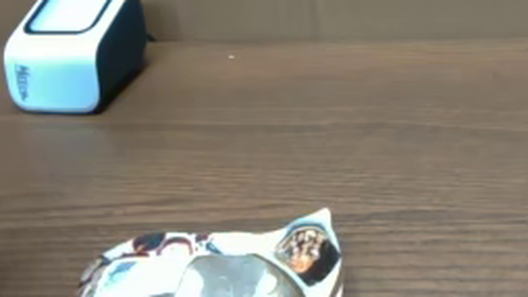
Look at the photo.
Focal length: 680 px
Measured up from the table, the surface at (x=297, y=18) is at 2 centimetres.
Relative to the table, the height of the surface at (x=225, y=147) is 0 centimetres.
